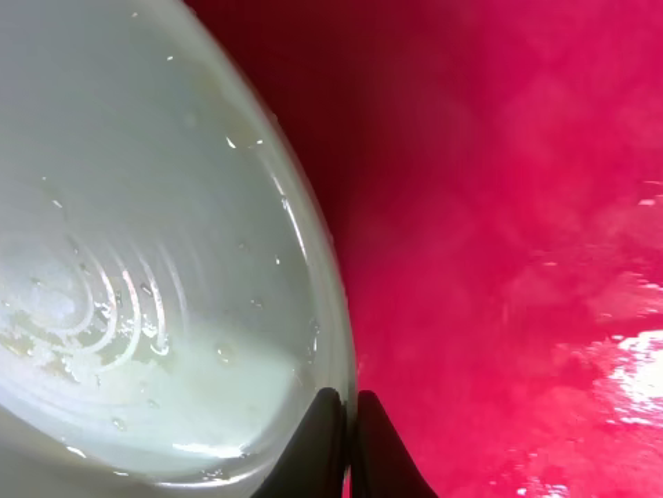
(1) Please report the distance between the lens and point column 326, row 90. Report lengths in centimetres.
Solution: about 8.5 cm
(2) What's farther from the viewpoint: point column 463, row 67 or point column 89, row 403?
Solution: point column 89, row 403
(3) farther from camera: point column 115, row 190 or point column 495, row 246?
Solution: point column 115, row 190
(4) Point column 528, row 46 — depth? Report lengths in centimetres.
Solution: about 7.2 cm
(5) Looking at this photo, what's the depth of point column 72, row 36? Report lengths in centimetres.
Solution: about 9.6 cm
